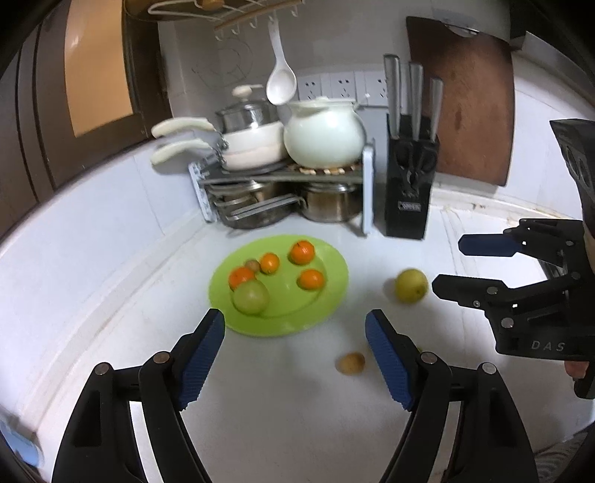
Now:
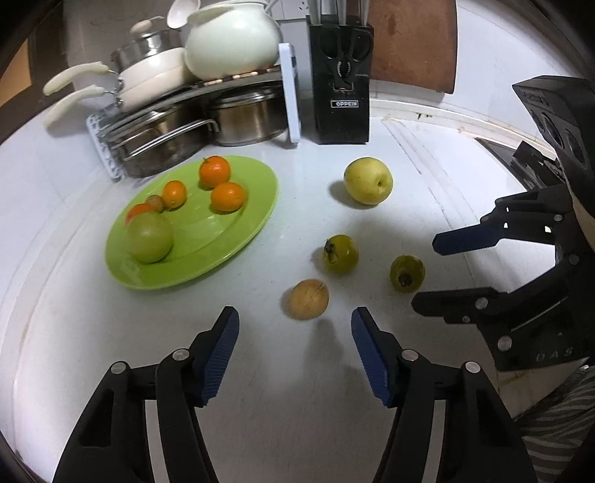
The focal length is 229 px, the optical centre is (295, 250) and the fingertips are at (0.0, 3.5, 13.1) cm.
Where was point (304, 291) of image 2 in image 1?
[352, 359]
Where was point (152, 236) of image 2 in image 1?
[255, 299]
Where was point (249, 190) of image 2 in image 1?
[327, 276]
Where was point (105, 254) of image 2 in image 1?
[209, 297]
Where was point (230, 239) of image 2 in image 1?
[309, 313]
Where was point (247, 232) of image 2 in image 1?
[323, 311]
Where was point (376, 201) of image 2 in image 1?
[413, 302]
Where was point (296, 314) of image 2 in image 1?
[344, 372]
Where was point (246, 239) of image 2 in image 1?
[321, 318]
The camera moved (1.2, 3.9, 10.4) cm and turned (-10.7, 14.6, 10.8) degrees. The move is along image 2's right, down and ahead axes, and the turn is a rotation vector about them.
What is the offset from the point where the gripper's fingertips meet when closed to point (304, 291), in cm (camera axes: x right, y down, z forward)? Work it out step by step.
Match in image 1: (352, 359)
Lens distortion: too large to triangulate
Estimated depth ≈ 14.2 cm
Right of the camera = (x - centre x) × depth / focal length = (304 - 295) × 14.2 / 229 = 0.6 cm
Down from the camera = (y - centre y) × depth / focal length = (291 - 250) × 14.2 / 229 = 2.5 cm
From the fingertips = (right, down, depth) - fingertips = (0.6, 2.5, 14.2) - (0.0, 3.5, 13.1) = (0.6, -1.0, 1.1) cm
Would closing now pinch that exact spot? maybe
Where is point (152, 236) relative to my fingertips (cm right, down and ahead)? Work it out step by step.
Match in image 1: (255, 299)
Lens distortion: too large to triangulate
Estimated depth ≈ 17.5 cm
Right of the camera ≈ -12.7 cm
Down from the camera ≈ -1.2 cm
From the fingertips = (right, down, depth) - fingertips = (-12.7, -1.2, 17.5) - (0.0, 3.5, 13.1) = (-12.7, -4.7, 4.4) cm
Would closing now pinch that exact spot? no
